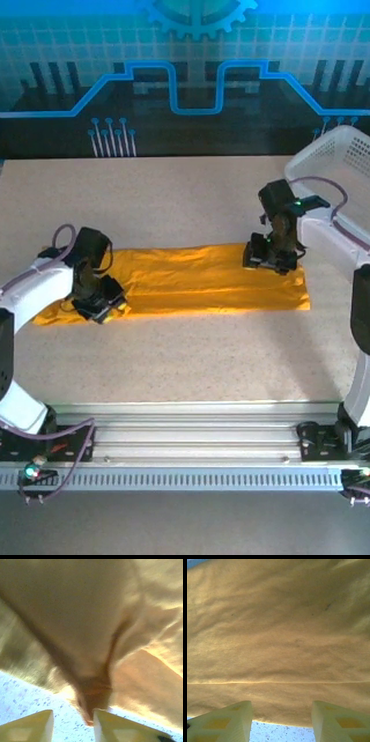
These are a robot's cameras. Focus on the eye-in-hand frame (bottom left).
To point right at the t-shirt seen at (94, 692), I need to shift 0.5 inches to the right and 0.2 inches up.
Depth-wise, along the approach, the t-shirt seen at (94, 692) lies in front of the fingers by 0.7 inches.
